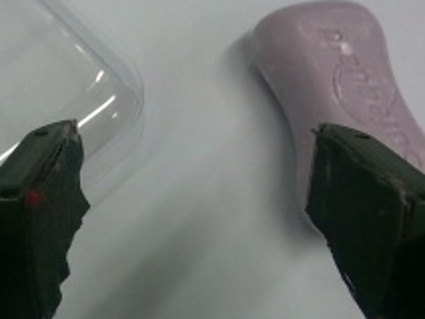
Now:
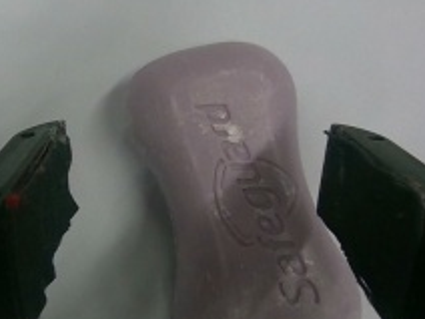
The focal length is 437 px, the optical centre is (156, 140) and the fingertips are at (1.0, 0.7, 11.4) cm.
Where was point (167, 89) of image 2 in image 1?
[293, 19]
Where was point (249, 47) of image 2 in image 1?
[350, 2]
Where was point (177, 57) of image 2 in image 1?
[297, 5]
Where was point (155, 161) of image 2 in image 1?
[281, 74]
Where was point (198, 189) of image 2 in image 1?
[320, 84]
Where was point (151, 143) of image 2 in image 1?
[279, 59]
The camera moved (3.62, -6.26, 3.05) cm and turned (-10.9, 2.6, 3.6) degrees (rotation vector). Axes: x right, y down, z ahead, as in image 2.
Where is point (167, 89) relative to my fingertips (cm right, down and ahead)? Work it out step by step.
Same point in image 1: (293, 19)
Lens distortion: small
Without the rotation = (293, 19) rotated by (10.9, -2.6, -3.6) degrees = (270, -83)
Disparity in y = -83 - 89 = -172 px
Pixels from centre = -83 - 140 = -223 px
Depth = (focal length · move down - pixels from centre · move ahead) / disparity = (437 · (-6.26) - (-223) · 3.05) / (-172) = (-2735.62 - (-680.15)) / (-172) = -2055.47 / (-172) = 12.0 cm
Right of the camera = (x - centre x) · depth / focal length = (167 - 156) · 12.0 / 437 = 0.3 cm
Down from the camera = (y - centre y) · depth / focal length = (89 - 140) · 12.0 / 437 = -1.4 cm
From the fingertips = (right, down, depth) - fingertips = (0.3, -1.4, 12.0) - (1.0, 0.7, 11.4) = (-0.7, -2.1, 0.6) cm
Would closing now pinch that exact spot? no
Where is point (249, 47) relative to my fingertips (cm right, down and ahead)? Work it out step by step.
Same point in image 1: (350, 2)
Lens distortion: small
Without the rotation = (350, 2) rotated by (10.9, -2.6, -3.6) degrees = (330, -105)
Disparity in y = -105 - 47 = -152 px
Pixels from centre = -105 - 140 = -245 px
Depth = (focal length · move down - pixels from centre · move ahead) / disparity = (437 · (-6.26) - (-245) · 3.05) / (-152) = (-2735.62 - (-747.25)) / (-152) = -1988.37 / (-152) = 13.1 cm
Right of the camera = (x - centre x) · depth / focal length = (249 - 156) · 13.1 / 437 = 2.8 cm
Down from the camera = (y - centre y) · depth / focal length = (47 - 140) · 13.1 / 437 = -2.8 cm
From the fingertips = (right, down, depth) - fingertips = (2.8, -2.8, 13.1) - (1.0, 0.7, 11.4) = (1.8, -3.5, 1.7) cm
Would closing now pinch that exact spot? no
